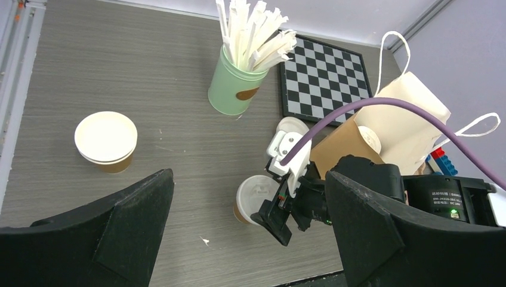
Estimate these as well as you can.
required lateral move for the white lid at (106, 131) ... left
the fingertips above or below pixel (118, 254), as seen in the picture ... above
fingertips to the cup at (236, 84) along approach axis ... 35.2 centimeters
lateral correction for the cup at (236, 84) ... 3.1 centimeters to the left
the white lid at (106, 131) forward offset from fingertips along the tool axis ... 19.8 centimeters
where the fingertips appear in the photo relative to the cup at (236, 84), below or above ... below
